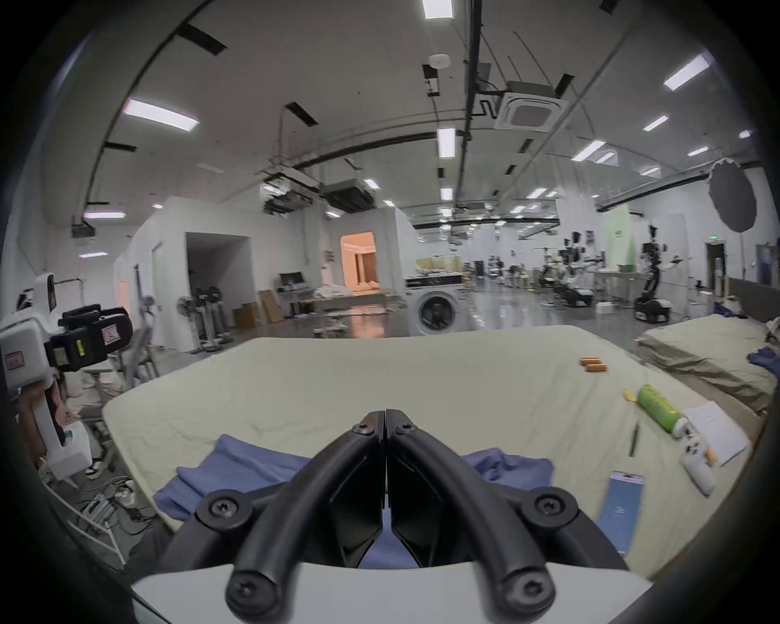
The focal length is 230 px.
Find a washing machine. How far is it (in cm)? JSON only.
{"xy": [437, 310], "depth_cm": 234.1}
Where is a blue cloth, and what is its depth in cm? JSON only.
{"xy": [242, 466], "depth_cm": 33.6}
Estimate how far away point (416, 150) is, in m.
6.841
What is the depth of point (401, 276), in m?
7.237
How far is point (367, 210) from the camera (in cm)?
712.2
